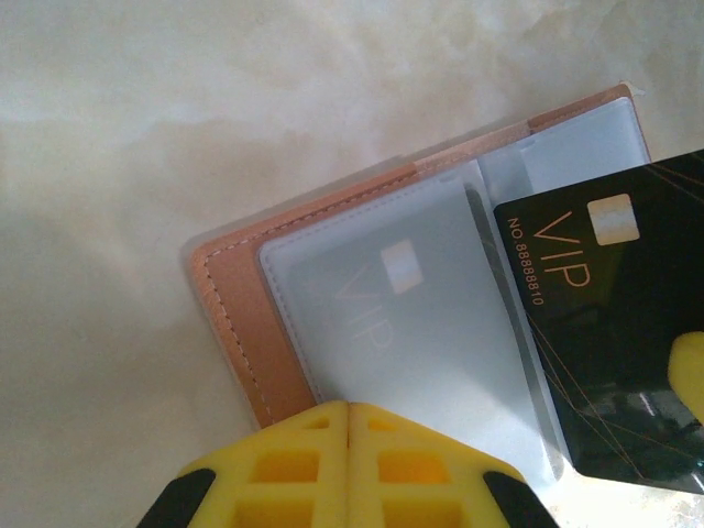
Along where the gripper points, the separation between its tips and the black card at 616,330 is 1.8 cm.
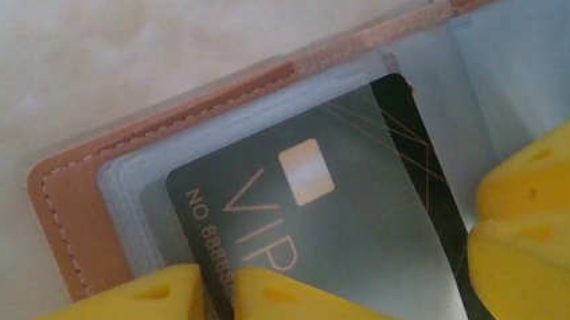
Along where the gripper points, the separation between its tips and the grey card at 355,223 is 1.5 cm.
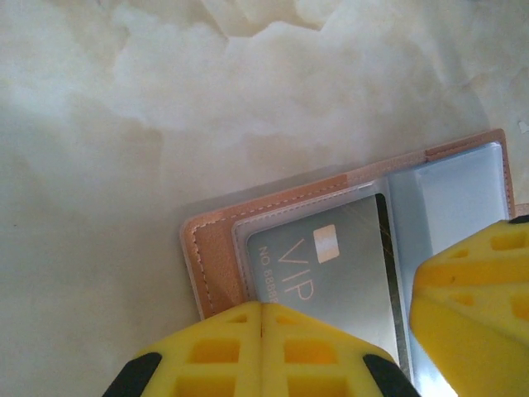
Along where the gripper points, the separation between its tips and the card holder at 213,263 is 0.5 cm.
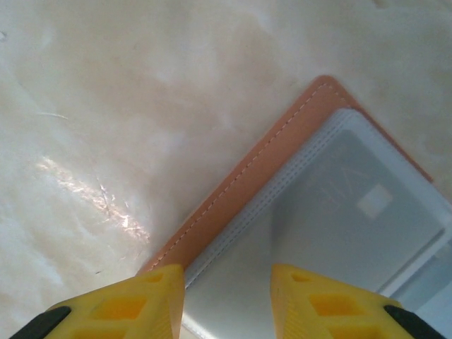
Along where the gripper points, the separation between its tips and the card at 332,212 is 1.4 cm.
